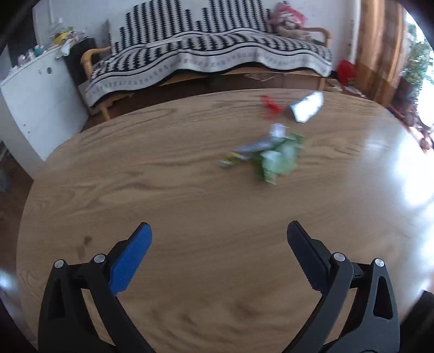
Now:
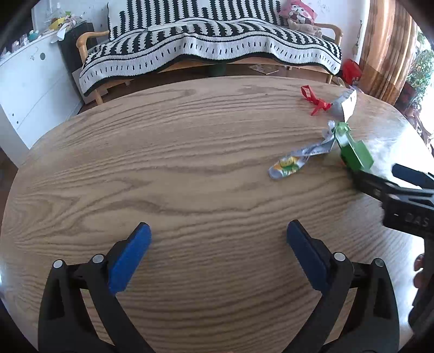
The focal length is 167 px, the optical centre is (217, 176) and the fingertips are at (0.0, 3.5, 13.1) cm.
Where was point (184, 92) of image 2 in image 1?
[171, 110]
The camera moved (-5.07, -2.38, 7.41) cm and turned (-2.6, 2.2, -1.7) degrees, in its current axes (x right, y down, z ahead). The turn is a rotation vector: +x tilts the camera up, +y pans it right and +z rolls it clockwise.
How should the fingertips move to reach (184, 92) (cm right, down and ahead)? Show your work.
Same point in image 1: (171, 110)
Lens distortion: too large to triangulate
Estimated depth ≈ 22.2 cm
Right of the camera ≈ -4.9 cm
Down from the camera ≈ -12.5 cm
From the fingertips = (right, down, depth) - fingertips = (-4.9, -12.5, 22.2) - (0.0, 3.5, 13.1) = (-4.9, -16.0, 9.1) cm
Between the fingers? no
